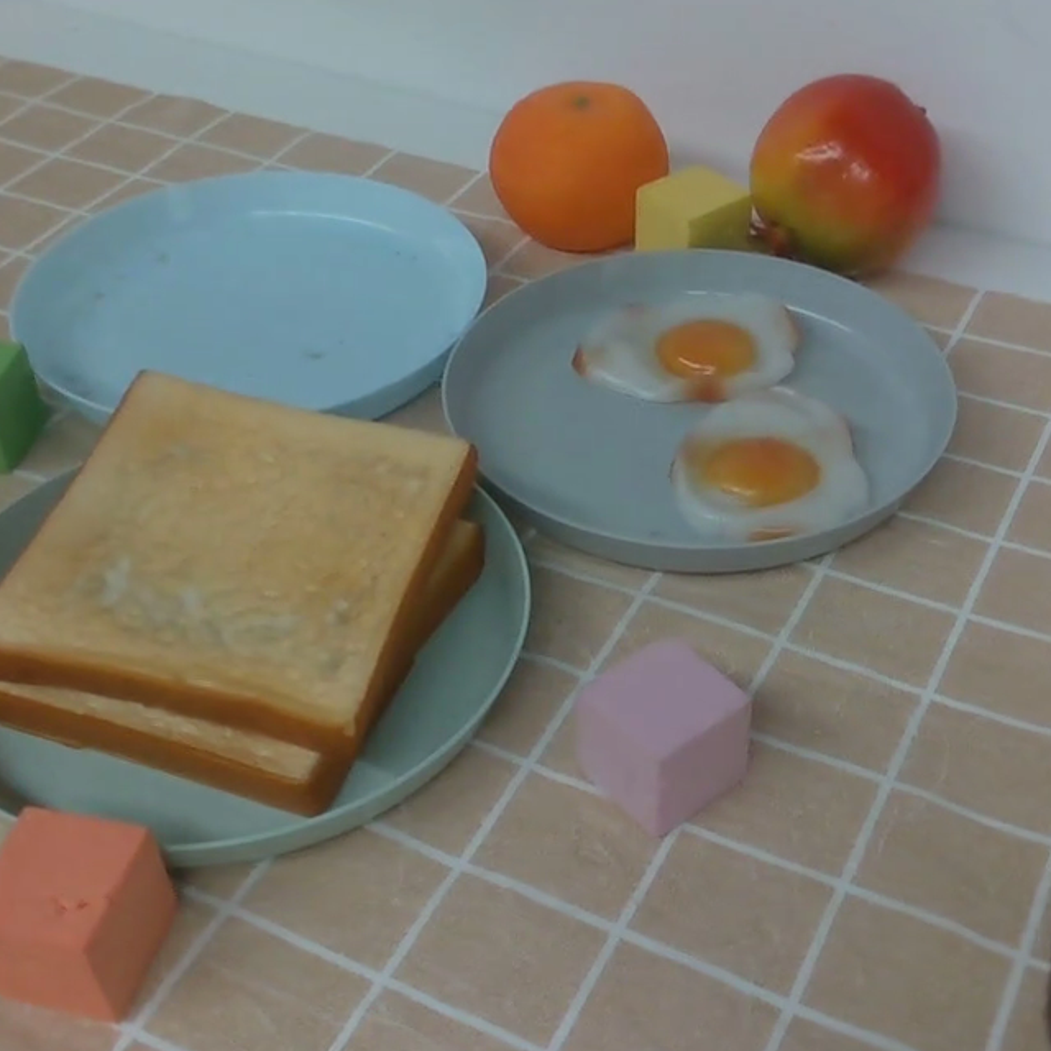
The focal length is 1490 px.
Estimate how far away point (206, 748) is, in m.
0.42
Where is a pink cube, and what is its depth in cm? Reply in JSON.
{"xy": [659, 710], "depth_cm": 40.5}
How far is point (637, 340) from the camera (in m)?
0.58
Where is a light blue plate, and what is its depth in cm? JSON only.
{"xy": [279, 283], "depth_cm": 62.6}
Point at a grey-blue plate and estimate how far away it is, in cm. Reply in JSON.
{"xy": [578, 442], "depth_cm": 54.5}
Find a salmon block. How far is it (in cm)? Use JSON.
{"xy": [68, 918], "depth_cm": 35.8}
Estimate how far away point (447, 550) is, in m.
0.47
